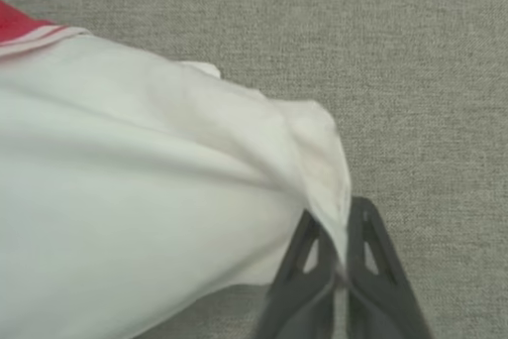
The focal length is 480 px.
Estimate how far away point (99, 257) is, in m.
0.105
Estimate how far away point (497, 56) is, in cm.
18.5
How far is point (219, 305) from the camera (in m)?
0.165
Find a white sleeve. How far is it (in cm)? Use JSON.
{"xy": [113, 176], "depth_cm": 10.4}
